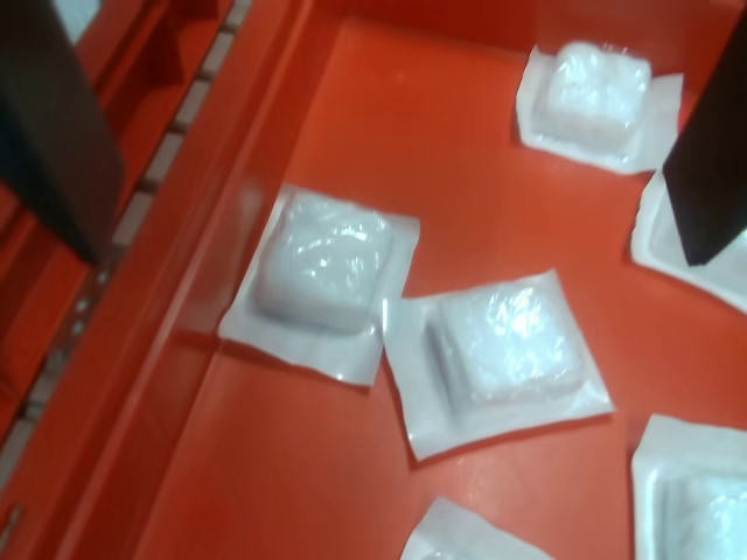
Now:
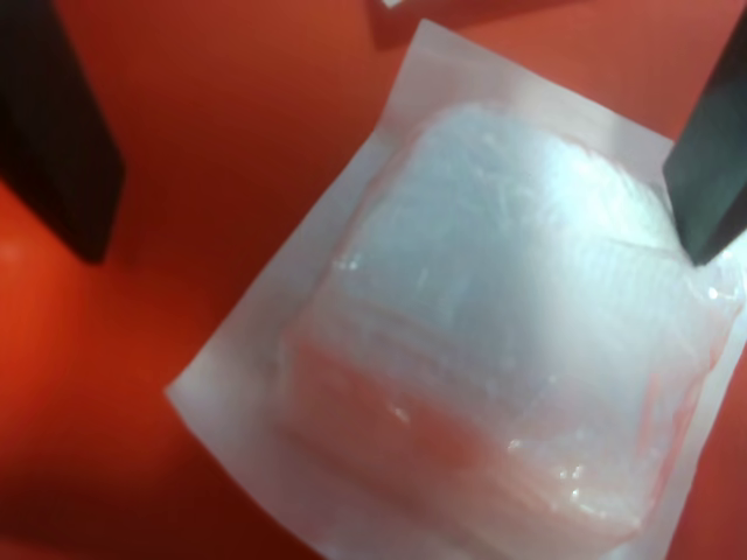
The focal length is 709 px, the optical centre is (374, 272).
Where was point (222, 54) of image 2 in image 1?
[331, 477]
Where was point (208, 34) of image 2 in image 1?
[324, 463]
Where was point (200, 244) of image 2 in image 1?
out of view
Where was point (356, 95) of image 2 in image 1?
[400, 505]
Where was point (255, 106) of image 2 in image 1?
[349, 512]
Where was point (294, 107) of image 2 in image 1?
[369, 513]
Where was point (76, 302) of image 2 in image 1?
out of view
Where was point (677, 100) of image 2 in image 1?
[558, 514]
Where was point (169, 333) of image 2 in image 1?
out of view
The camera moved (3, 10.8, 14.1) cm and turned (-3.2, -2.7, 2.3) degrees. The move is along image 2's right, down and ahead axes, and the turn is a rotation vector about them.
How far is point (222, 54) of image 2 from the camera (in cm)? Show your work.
Same point in image 1: (331, 477)
Lens distortion: small
With the camera's turn undone = (331, 477) rotated by (3.2, 2.7, -2.3) degrees = (372, 435)
Shift in y = 435 - 54 = 381 px
Pixels from centre = 435 - 272 = 163 px
Depth = (focal length * move down - pixels from centre * move ahead) / shift = (709 * 10.8 - 163 * 14.1) / 381 = (7657.2 - 2298.3) / 381 = 5358.9 / 381 = 14.1 cm
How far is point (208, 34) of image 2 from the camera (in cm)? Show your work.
Same point in image 1: (324, 463)
Lens distortion: small
With the camera's turn undone = (324, 463) rotated by (3.2, 2.7, -2.3) degrees = (365, 422)
Shift in y = 422 - 34 = 388 px
Pixels from centre = 422 - 272 = 150 px
Depth = (focal length * move down - pixels from centre * move ahead) / shift = (709 * 10.8 - 150 * 14.1) / 388 = (7657.2 - 2115) / 388 = 5542.2 / 388 = 14.3 cm
